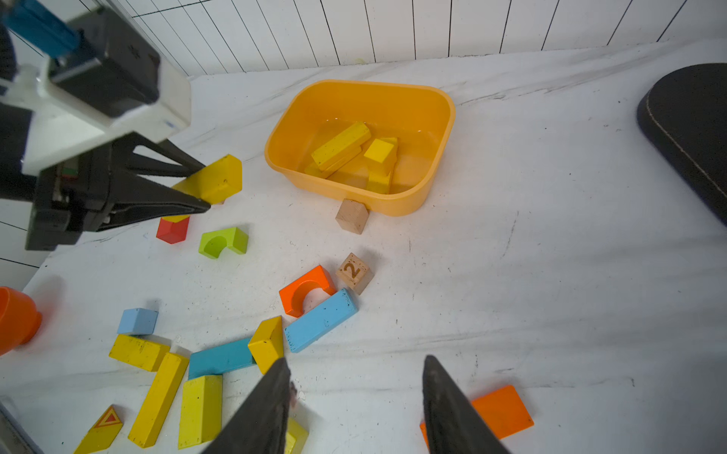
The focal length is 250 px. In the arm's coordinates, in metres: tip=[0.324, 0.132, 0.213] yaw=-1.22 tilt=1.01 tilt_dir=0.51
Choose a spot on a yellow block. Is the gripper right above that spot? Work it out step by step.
Yellow block: pixel (200, 423)
Spot straight below the gripper: (401, 381)
Offset right in the image ~ -0.212 m
Offset up in the image ~ -0.038 m
Image right, in the arm's axes = (cos(yaw), sin(yaw)) = (cos(-1.22), sin(-1.22)) = (0.344, -0.939)
Image up, in the arm's axes = (-sin(yaw), cos(yaw)) = (0.939, 0.344)
Move = offset right * image right + offset up * image up = -0.212 * (0.344, -0.939) + (-0.038) * (0.939, 0.344) = (-0.109, 0.186) m
Target = tip + move = (0.324, 0.132) + (-0.109, 0.186) = (0.215, 0.318) m
Length of the move = sqrt((-0.109)**2 + 0.186**2) = 0.216 m
Lined up (within 0.02 m)? 0.216 >= 0.02, so no
